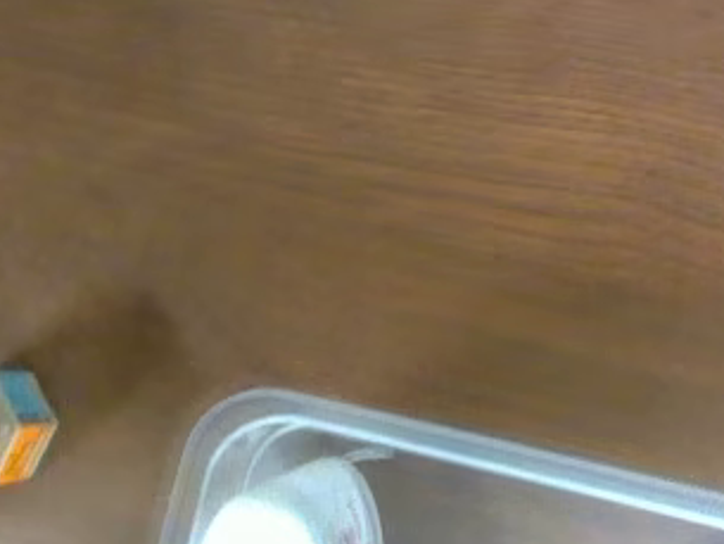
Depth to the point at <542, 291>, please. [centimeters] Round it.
26 cm

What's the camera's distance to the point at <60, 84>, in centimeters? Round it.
29 cm

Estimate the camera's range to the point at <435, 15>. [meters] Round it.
0.28 m

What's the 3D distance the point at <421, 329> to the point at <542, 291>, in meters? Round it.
0.04 m

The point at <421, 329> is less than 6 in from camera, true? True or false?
false

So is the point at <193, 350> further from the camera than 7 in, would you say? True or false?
true

